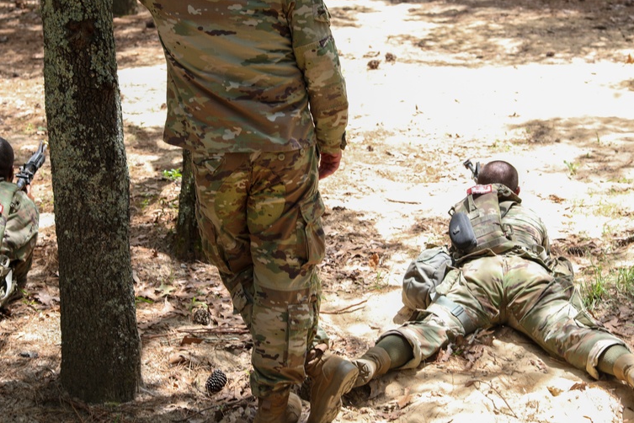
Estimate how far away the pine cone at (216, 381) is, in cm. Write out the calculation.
Edges: (223, 372), (208, 392)
Real size ≈ 11.9 cm
Size in the image = √((223 - 208)² + (392 - 372)²) = 25 px
Focal length ≈ 800 px
Distance from the camera = focal length · real size / size in the image = 800 · 11.9 / 25 = 380.8 cm
